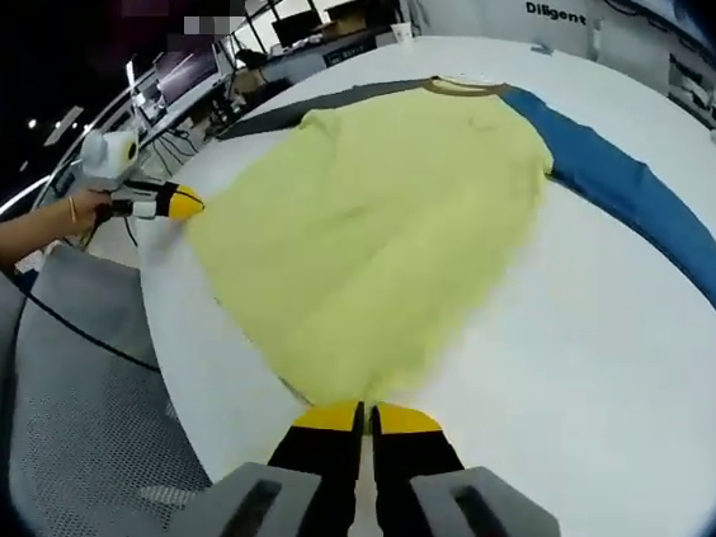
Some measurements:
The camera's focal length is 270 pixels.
Identify the one closer to the camera: the point at (536, 89) or the point at (251, 302). the point at (251, 302)
Find the real distance, not the image one, between the point at (514, 222) and the point at (251, 302). approx. 19.8 centimetres
Depth estimate for the point at (216, 272), please. approx. 22.9 centimetres
The point at (405, 353) and the point at (248, 356): which one is nearer to the camera? the point at (405, 353)
how far the point at (405, 353) from the point at (216, 272) approx. 19.0 centimetres
Report the depth value at the point at (514, 222). approx. 16.0 centimetres
